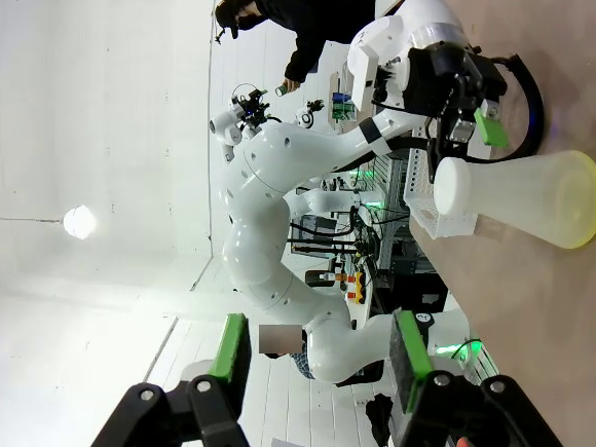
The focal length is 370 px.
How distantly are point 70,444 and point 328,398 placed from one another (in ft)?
6.993

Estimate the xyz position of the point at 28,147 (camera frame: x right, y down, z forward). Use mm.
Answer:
(-3338, -944, 3647)

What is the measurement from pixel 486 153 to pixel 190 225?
4.485 metres

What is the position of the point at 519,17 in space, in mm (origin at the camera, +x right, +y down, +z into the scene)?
(315, -298, 405)

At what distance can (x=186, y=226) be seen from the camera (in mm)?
4674

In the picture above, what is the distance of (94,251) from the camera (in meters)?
4.596

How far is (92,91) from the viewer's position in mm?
3828

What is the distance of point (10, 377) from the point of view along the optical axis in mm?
2425

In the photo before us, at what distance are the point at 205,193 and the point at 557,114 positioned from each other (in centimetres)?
445.1

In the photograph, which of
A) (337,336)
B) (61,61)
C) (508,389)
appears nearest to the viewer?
(508,389)

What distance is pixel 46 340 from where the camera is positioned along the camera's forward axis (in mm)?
2990

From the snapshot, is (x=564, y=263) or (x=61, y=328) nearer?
(x=564, y=263)

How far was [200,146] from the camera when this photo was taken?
428.8 centimetres

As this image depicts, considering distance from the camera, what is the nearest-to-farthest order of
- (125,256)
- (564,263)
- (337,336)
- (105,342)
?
(564,263)
(337,336)
(105,342)
(125,256)

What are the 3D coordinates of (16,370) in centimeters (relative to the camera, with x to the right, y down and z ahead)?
(-263.2, 134.8, 253.0)

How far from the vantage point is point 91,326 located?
3.346 metres

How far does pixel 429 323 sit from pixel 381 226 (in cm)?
113.3

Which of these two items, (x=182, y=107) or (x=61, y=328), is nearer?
(x=61, y=328)

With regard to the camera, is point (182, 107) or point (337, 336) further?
point (182, 107)

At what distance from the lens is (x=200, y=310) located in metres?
3.906

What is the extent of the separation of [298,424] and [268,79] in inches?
137.72

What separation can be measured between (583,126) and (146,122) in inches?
176.13

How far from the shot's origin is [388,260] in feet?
6.454
